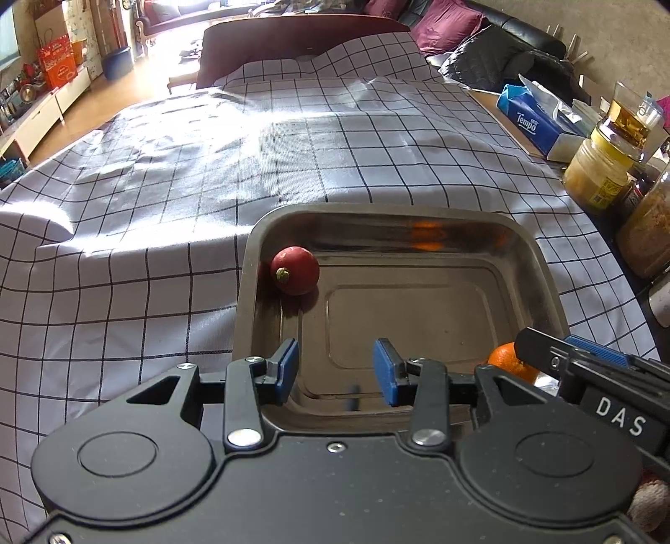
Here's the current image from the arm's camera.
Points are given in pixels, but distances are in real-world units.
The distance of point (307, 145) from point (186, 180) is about 5 inches.
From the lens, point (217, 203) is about 11 inches away.
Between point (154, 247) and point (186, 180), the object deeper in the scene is point (186, 180).
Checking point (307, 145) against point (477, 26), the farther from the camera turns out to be point (477, 26).
